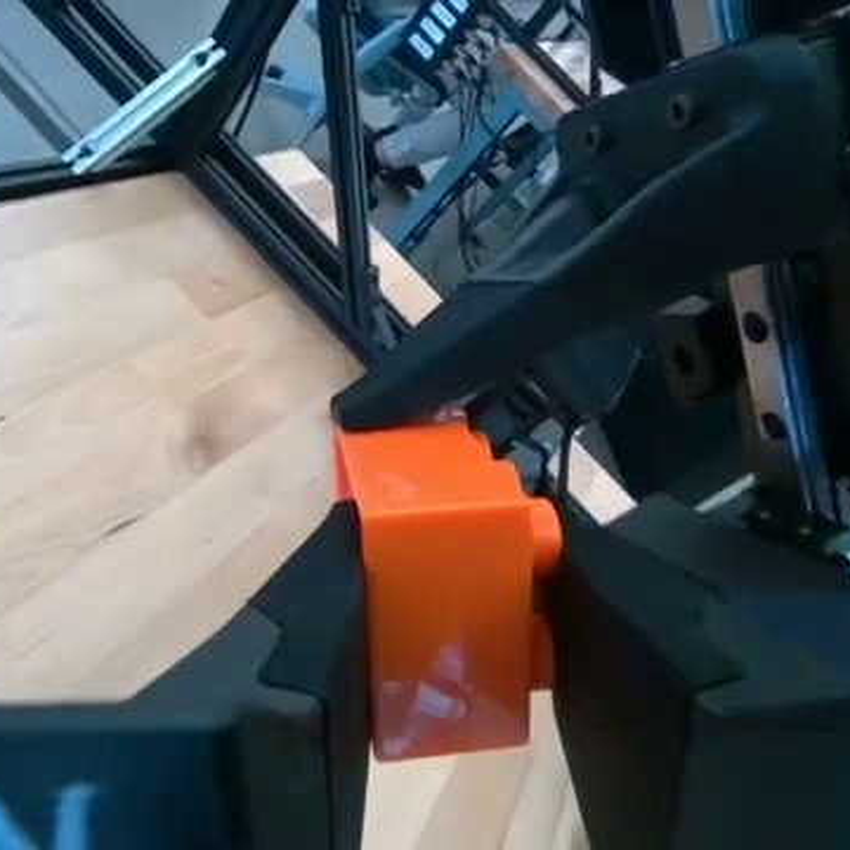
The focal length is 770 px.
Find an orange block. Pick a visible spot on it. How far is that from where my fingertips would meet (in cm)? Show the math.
Where the fingertips would meet: at (454, 550), depth ≈ 10.9 cm
Orange block: at (442, 593), depth ≈ 8.8 cm
Ahead = object depth − fingertip depth = 8.8 − 10.9 = -2.1 cm
Right of the fingertips ≈ -0.3 cm
Down from the fingertips ≈ 0.1 cm
Total distance = √(ahead² + right² + down²) = √((-2.1)² + (-0.3)² + 0.1²) = 2.1 cm
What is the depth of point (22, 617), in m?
0.371
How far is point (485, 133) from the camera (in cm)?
182.2
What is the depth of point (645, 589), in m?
0.079
